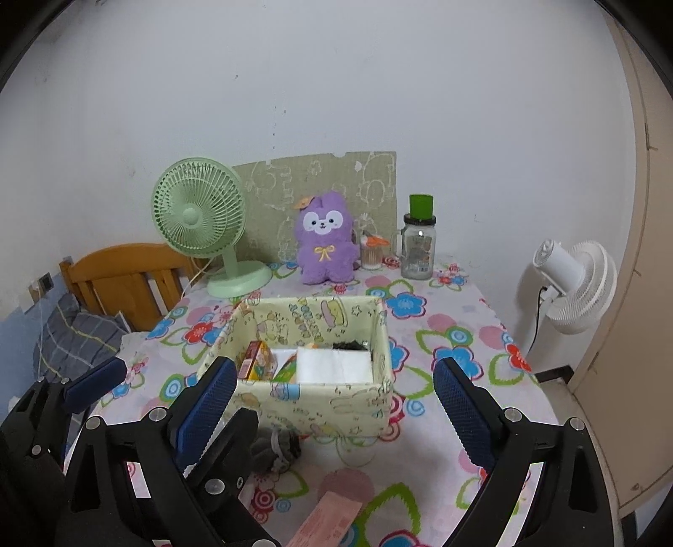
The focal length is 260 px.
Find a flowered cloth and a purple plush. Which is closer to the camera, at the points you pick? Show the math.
Flowered cloth: at (414, 479), depth ~ 20.4 cm
Purple plush: at (328, 253), depth ~ 55.8 cm
Comparison: 20.4 < 55.8
Closer: flowered cloth
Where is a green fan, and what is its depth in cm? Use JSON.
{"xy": [197, 198], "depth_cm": 41.2}
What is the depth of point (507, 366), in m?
0.31
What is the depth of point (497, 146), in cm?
51.5
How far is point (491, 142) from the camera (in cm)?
51.3
